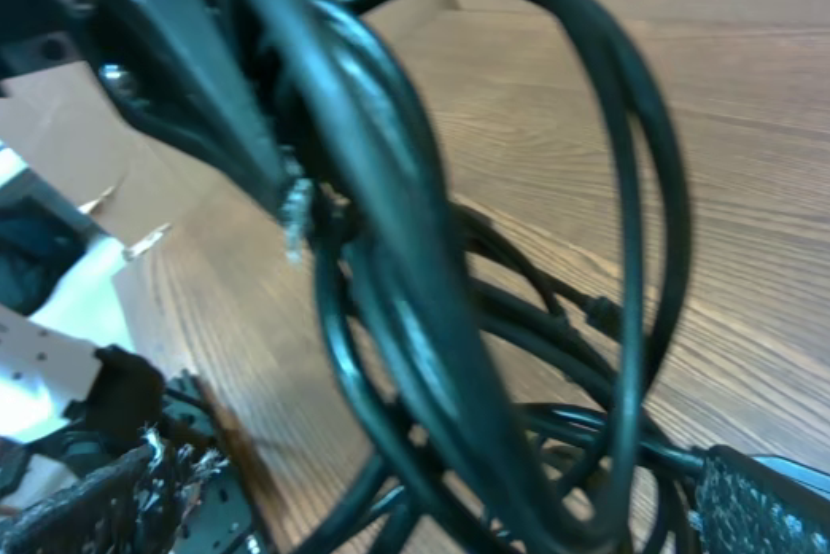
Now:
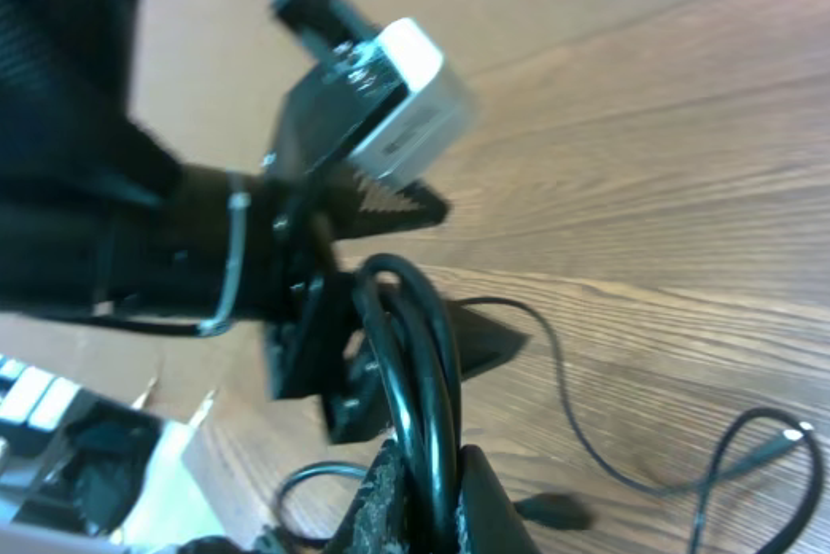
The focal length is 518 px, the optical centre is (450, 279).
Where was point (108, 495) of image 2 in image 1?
[13, 292]
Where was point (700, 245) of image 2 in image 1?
[712, 260]
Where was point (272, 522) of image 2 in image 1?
[193, 370]
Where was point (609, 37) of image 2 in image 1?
[697, 30]
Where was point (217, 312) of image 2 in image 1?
moved
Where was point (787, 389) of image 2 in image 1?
[745, 415]
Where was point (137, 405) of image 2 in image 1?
[84, 209]
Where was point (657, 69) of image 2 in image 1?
[733, 79]
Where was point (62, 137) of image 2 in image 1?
moved
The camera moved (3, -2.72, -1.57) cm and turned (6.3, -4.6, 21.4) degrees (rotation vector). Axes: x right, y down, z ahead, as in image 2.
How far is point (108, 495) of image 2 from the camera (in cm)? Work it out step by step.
Match in image 1: (13, 292)
Lens distortion: small
Without the rotation = (13, 292) rotated by (-6.3, 4.6, -21.4) degrees = (113, 492)
Disparity in x = 113 - 108 = 5 px, too small to triangulate
Depth ≈ 275.2 cm
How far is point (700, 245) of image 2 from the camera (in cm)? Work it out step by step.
Match in image 1: (712, 260)
Lens distortion: small
Without the rotation = (712, 260) rotated by (-6.3, 4.6, -21.4) degrees = (747, 210)
Disparity in x = 747 - 700 = 47 px
Pixels from centre = 747 - 450 = 297 px
Depth = (focal length × move right - pixels from centre × move ahead) / disparity = (518 × 3 - 297 × (-1.57)) / 47 = (1554 - (-466.29)) / 47 = 2020.29 / 47 = 43.0 cm
